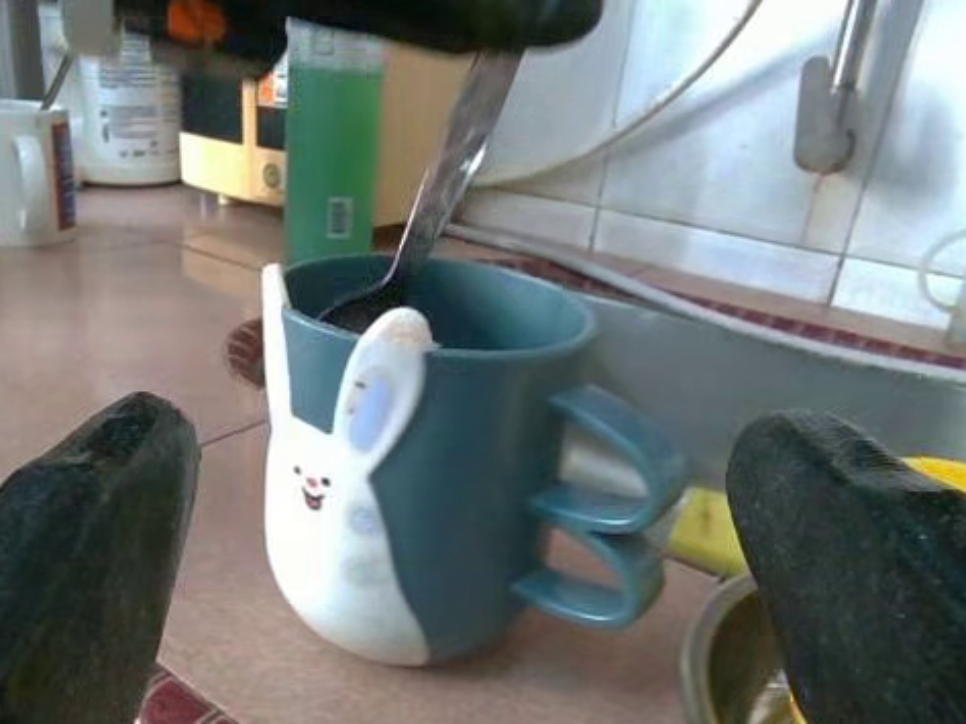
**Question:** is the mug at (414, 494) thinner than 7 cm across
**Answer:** No.

